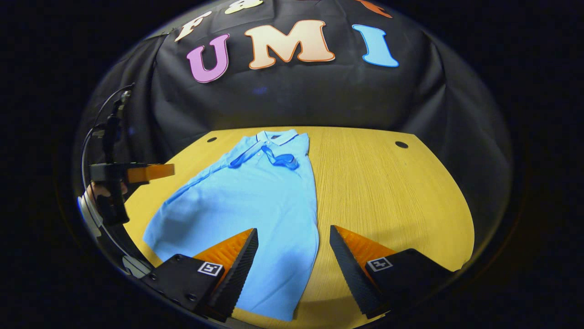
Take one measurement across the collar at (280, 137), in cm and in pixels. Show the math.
True size ≈ 15.1 cm
Opposite edges: (256, 138), (294, 137)
Size in the image = √((294 − 256)² + (138 − 137)²) = 38 px
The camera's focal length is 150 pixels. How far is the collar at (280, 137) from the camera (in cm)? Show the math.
Depth = focal length × true size / size in the image = 150 × 15.1 / 38 = 59.6 cm
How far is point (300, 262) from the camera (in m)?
0.172
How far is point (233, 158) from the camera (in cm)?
45.4
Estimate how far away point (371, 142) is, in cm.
45.4
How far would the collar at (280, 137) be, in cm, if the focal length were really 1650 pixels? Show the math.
Depth = focal length × true size / size in the image = 1650 × 15.1 / 38 = 655.7 cm
